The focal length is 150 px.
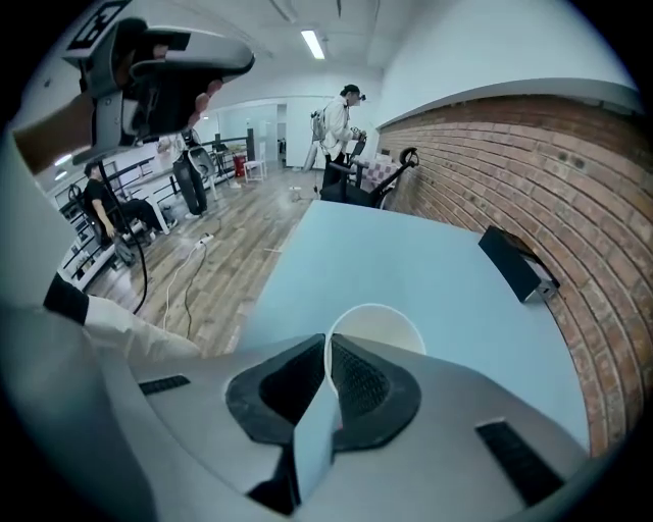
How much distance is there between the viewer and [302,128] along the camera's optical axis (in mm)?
3544

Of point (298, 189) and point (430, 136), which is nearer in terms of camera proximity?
point (430, 136)

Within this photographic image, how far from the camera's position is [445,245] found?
383 mm

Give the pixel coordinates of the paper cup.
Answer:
(383, 324)

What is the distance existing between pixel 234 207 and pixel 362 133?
6.959ft

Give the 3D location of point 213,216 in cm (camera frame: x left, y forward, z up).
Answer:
(164.2, 186.5, 61.1)

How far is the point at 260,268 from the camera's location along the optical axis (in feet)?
4.158

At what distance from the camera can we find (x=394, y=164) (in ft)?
6.235

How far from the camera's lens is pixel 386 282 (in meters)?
0.270

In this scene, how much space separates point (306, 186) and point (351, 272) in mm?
3261

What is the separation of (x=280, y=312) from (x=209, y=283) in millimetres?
1254

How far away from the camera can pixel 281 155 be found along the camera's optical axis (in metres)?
4.510

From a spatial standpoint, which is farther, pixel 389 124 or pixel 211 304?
pixel 389 124

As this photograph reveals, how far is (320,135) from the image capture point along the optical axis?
1.511 meters

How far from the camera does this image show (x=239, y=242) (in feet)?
4.936

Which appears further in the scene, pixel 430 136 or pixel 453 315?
pixel 430 136

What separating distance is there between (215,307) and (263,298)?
3.435ft

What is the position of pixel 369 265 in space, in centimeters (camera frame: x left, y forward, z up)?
(-8.2, 30.1, -1.3)
